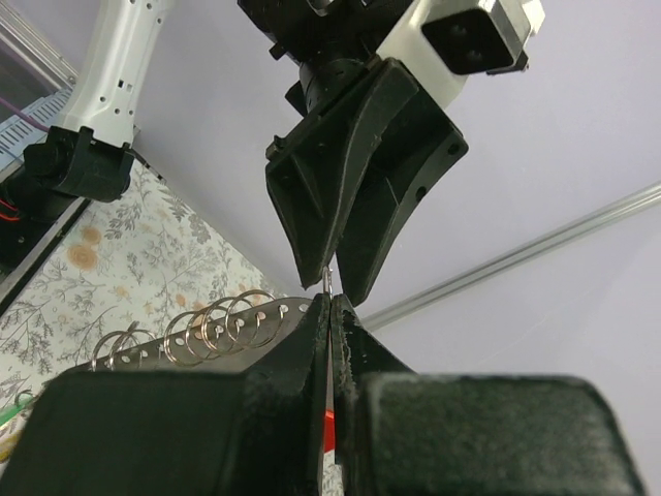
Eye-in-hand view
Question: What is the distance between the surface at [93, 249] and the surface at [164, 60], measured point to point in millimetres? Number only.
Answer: 350

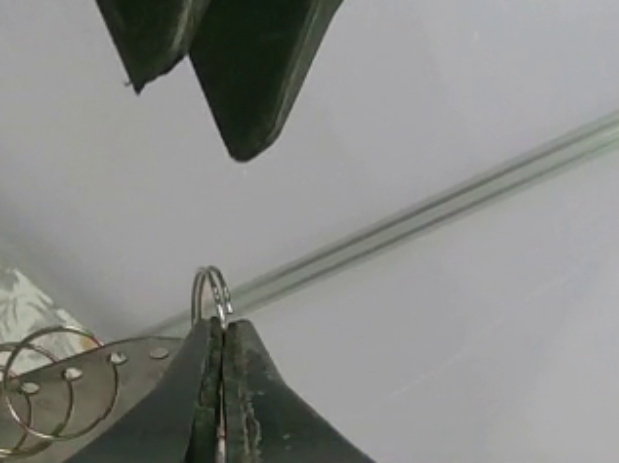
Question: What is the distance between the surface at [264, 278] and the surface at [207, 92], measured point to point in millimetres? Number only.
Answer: 869

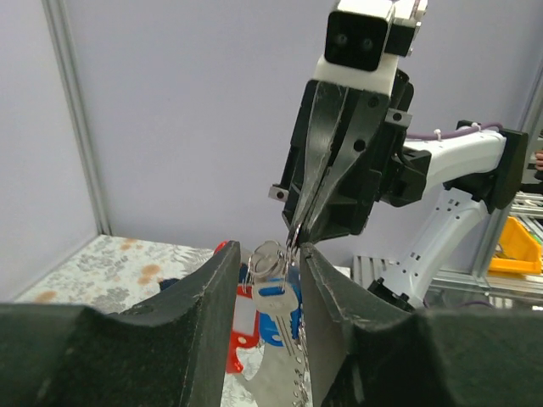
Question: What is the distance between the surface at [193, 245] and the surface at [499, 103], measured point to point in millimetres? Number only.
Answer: 816

